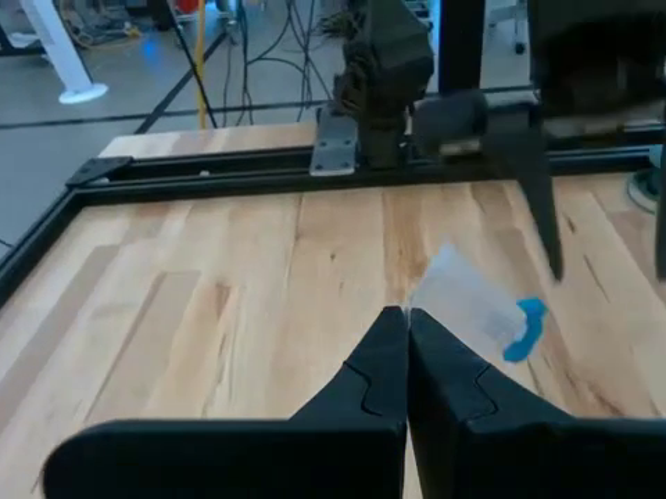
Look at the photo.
**Question:** How far off is point (100,97) from whoever took this picture?
A. 1.81 m B. 4.74 m C. 2.93 m D. 1.12 m
**Answer:** C.

**Question:** How far off is point (558,426) from whoever took this picture?
A. 0.04 m B. 0.02 m
**Answer:** A.

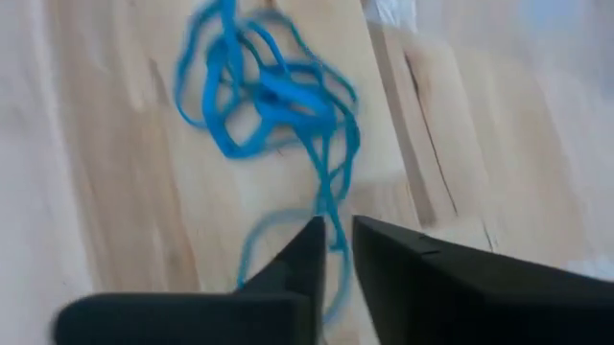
**Question:** How far off is point (131,30) from whoever took this picture?
A. 0.25 m B. 0.17 m C. 0.56 m D. 0.38 m
**Answer:** B.

**Question:** How far off is point (73,297) from whoever took this picture?
A. 0.05 m B. 0.16 m C. 0.09 m
**Answer:** B.

